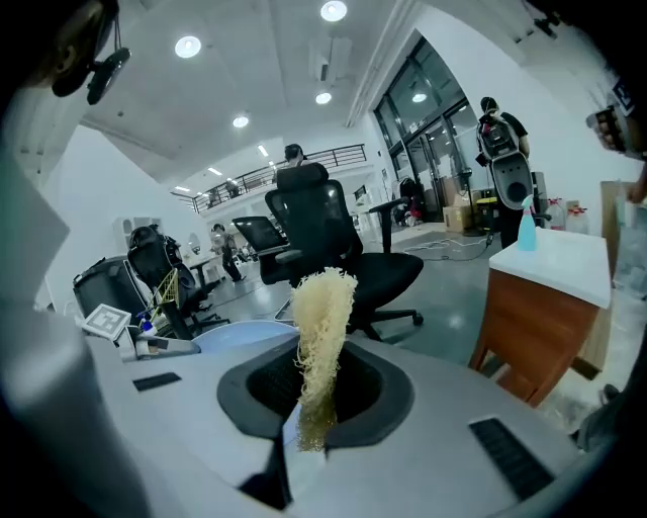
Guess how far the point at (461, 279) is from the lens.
About 42.8 inches
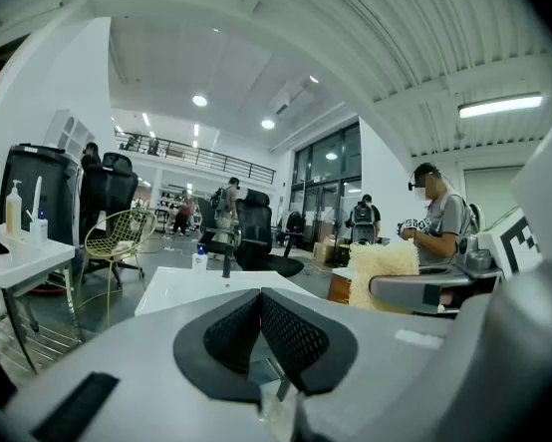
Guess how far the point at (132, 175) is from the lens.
About 35.4 inches
